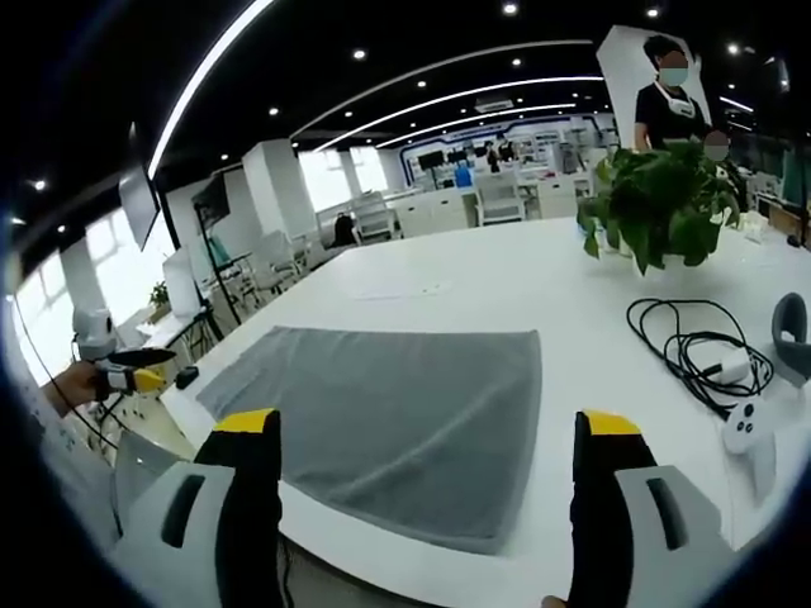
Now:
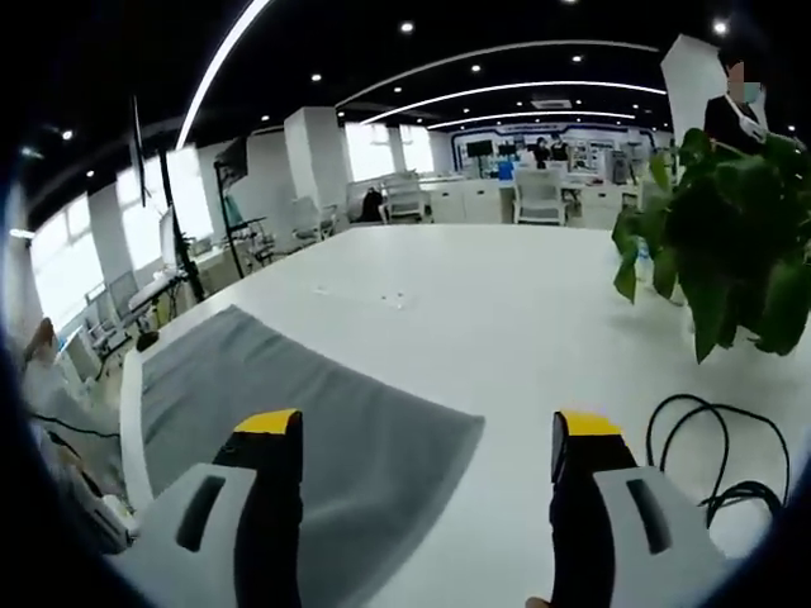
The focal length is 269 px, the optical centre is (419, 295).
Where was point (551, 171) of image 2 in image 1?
[507, 172]
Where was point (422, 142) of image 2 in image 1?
[373, 162]
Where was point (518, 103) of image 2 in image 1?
[462, 110]
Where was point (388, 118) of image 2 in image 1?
[340, 142]
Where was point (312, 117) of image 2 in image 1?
[270, 150]
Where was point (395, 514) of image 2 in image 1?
[519, 386]
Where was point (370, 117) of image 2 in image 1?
[323, 143]
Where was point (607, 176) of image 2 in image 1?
[558, 168]
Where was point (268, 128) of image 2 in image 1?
[227, 167]
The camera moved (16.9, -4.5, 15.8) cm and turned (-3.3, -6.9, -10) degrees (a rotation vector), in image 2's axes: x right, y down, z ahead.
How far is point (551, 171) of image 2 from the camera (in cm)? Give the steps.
Match in image 1: (507, 172)
Lens distortion: too large to triangulate
Estimated depth: about 210.8 cm
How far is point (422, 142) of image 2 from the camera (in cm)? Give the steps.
Match in image 1: (373, 162)
Lens distortion: too large to triangulate
Estimated depth: about 592.6 cm
